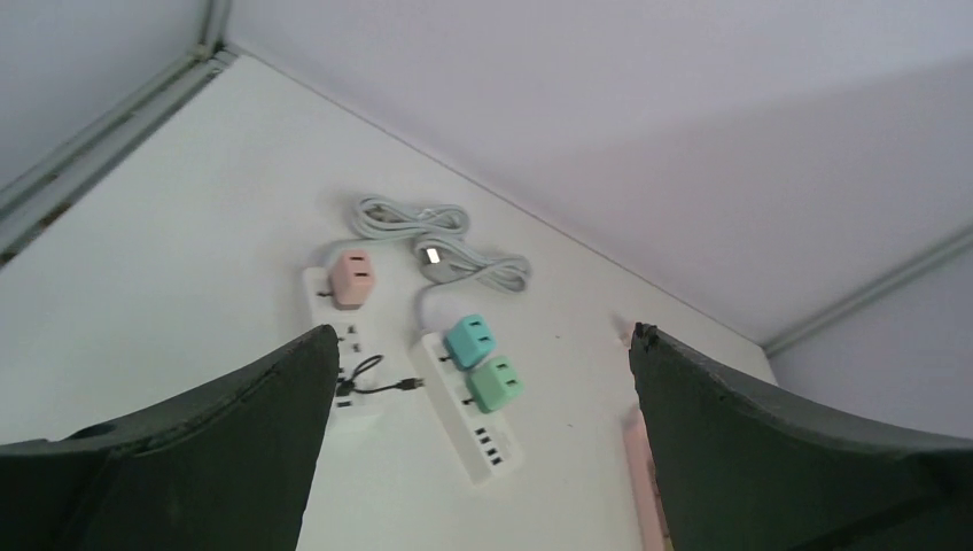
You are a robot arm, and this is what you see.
**How far left or right should I steer the arm to line up with the plug @ (x=495, y=385)? Tell me briefly.**
That's 0.8 centimetres to the right.

**Along the approach vector, what's the offset from the TCP to the plug @ (x=495, y=385)? Tell me briefly.**
13.8 centimetres in the pointing direction.

